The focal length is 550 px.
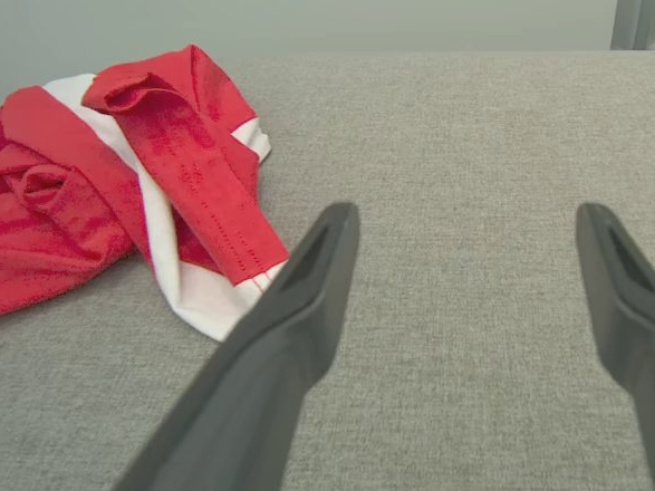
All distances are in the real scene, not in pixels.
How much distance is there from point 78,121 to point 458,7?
19.16 inches

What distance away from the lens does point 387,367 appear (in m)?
0.194

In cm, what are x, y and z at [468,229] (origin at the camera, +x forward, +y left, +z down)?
(23.3, -6.1, -0.6)

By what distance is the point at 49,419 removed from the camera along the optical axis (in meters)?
0.208

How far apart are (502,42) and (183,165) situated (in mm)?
525

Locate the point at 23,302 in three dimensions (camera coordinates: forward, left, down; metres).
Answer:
(0.240, 0.114, 0.021)

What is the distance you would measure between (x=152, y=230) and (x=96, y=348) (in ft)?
0.154

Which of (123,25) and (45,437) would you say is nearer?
(45,437)

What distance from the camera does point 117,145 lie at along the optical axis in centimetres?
26.0

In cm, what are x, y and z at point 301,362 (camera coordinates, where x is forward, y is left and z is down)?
(8.6, 0.3, 1.7)

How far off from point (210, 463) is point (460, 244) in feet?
0.571

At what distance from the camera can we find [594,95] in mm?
303

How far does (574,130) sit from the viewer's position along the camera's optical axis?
10.84 inches

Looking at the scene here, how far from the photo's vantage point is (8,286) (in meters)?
0.240

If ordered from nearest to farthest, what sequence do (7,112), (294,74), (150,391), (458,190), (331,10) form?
(150,391)
(458,190)
(7,112)
(294,74)
(331,10)

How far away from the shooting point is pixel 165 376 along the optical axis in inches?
8.29

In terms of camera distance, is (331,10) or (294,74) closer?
(294,74)

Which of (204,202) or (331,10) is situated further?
(331,10)

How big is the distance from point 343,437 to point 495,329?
6.4 centimetres

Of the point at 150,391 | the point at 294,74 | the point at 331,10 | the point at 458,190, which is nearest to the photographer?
the point at 150,391

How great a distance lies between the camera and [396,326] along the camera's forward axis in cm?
20.5

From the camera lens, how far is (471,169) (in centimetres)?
26.3

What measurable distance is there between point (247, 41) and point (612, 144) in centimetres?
54.1
